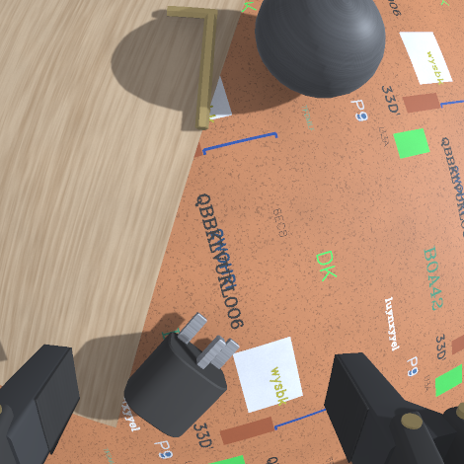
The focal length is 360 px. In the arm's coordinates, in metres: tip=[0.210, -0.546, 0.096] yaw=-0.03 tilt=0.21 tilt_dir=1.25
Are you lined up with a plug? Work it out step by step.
Plug: at (180, 380)
Spot straight below the gripper: (193, 307)
Gap right in the picture ≈ -0.006 m
Gap up in the picture ≈ -0.025 m
Picture right, in the arm's axes = (cos(yaw), sin(yaw)) = (cos(-0.03), sin(-0.03)) = (1.000, -0.030)
Picture up, in the arm's axes = (-sin(yaw), cos(yaw)) = (0.030, 1.000)
Move = gap right × picture right + gap up × picture up = -0.006 × (1.000, -0.030) + (-0.025) × (0.030, 1.000) = (-0.007, -0.025) m
Goal = tip + move = (0.210, -0.546) + (-0.007, -0.025) = (0.203, -0.571) m
Length of the move = √((-0.007)² + (-0.025)²) = 0.026 m
Lined up (within 0.02 m)? 0.026 ≥ 0.02, so no
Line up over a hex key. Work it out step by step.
Hex key: at (204, 58)
Spot straight below the gripper: (193, 307)
Gap right in the picture ≈ 0.003 m
Gap up in the picture ≈ 0.134 m
Picture right, in the arm's axes = (cos(yaw), sin(yaw)) = (cos(-0.03), sin(-0.03)) = (1.000, -0.030)
Picture up, in the arm's axes = (-sin(yaw), cos(yaw)) = (0.030, 1.000)
Move = gap right × picture right + gap up × picture up = 0.003 × (1.000, -0.030) + 0.134 × (0.030, 1.000) = (0.007, 0.134) m
Goal = tip + move = (0.210, -0.546) + (0.007, 0.134) = (0.217, -0.412) m
Length of the move = √(0.007² + 0.134²) = 0.134 m
Lined up before the move (within 0.02 m)? 0.134 ≥ 0.02, so no
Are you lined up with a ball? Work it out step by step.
Ball: at (321, 43)
Spot straight below the gripper: (193, 307)
Gap right in the picture ≈ 0.049 m
Gap up in the picture ≈ 0.122 m
Picture right, in the arm's axes = (cos(yaw), sin(yaw)) = (cos(-0.03), sin(-0.03)) = (1.000, -0.030)
Picture up, in the arm's axes = (-sin(yaw), cos(yaw)) = (0.030, 1.000)
Move = gap right × picture right + gap up × picture up = 0.049 × (1.000, -0.030) + 0.122 × (0.030, 1.000) = (0.053, 0.121) m
Goal = tip + move = (0.210, -0.546) + (0.053, 0.121) = (0.263, -0.425) m
Length of the move = √(0.053² + 0.121²) = 0.132 m
Lined up (within 0.02 m)? 0.132 ≥ 0.02, so no
